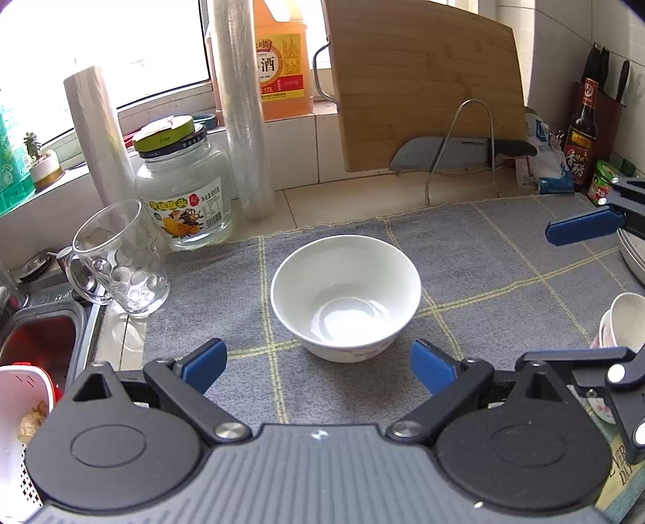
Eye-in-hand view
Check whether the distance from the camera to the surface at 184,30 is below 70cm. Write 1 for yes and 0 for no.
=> 1
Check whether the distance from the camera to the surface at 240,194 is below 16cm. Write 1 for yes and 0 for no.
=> 0
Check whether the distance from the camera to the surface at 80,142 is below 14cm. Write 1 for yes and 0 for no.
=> 0
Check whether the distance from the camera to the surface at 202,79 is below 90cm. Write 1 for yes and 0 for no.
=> 1
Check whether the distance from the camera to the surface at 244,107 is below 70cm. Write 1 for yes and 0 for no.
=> 1
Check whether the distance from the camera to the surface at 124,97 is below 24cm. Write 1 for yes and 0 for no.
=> 0
